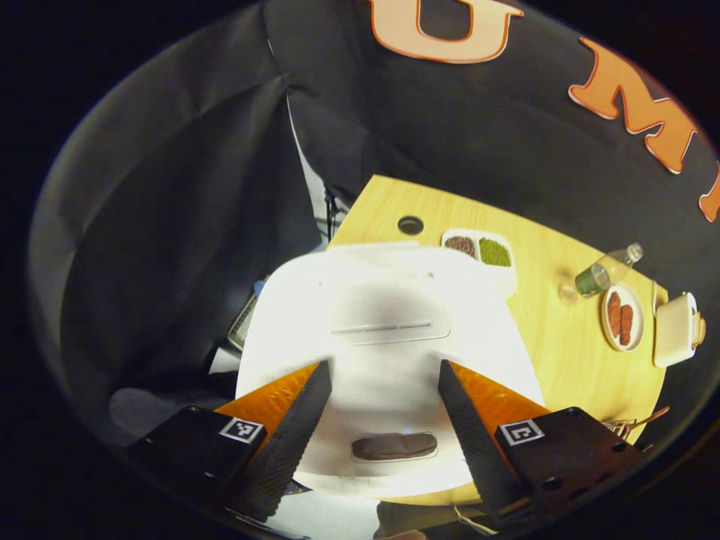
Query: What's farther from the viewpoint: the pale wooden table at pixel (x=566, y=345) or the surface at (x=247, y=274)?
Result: surface at (x=247, y=274)
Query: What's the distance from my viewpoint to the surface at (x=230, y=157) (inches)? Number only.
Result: 19.9
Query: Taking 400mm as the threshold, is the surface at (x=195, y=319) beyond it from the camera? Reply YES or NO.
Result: YES.
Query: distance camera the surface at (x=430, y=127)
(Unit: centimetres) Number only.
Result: 49.5
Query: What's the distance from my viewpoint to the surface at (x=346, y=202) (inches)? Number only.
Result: 41.9
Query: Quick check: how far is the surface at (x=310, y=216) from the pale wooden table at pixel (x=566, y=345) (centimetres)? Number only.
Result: 114.3
